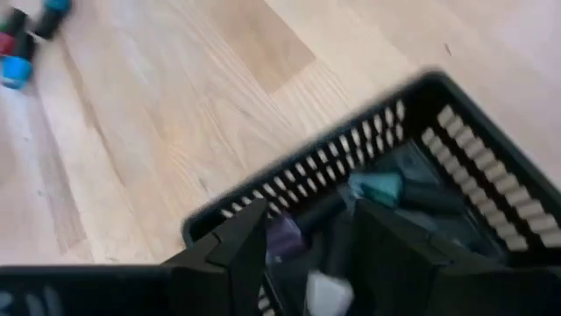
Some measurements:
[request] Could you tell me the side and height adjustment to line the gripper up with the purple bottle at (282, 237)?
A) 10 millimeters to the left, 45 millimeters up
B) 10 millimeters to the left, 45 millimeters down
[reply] B
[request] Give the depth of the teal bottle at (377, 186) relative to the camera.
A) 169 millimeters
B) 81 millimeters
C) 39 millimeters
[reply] A
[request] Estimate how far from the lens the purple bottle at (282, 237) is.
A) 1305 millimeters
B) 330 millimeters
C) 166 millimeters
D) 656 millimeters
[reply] C
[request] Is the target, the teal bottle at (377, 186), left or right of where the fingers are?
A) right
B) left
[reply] A
